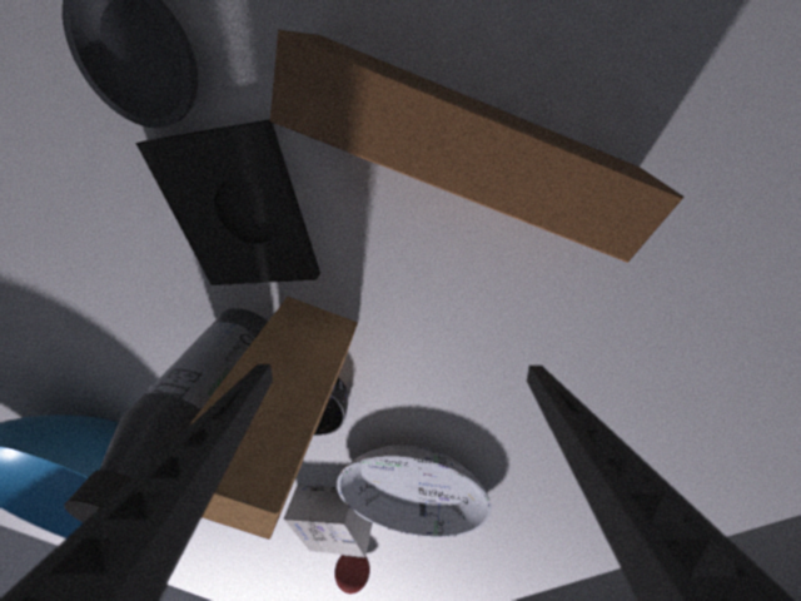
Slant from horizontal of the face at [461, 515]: 48 degrees
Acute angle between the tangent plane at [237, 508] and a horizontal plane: 0 degrees
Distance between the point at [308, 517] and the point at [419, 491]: 108 millimetres
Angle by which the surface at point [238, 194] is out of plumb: 90 degrees
